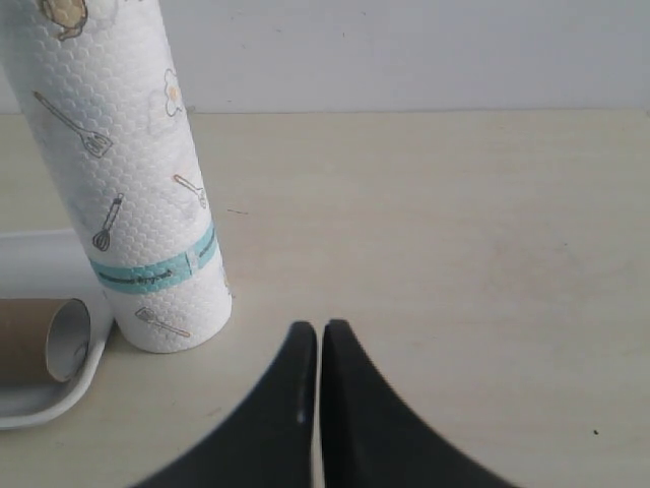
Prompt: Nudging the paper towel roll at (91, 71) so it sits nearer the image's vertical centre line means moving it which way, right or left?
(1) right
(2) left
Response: (1)

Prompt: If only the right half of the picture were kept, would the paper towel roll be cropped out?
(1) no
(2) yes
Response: (2)

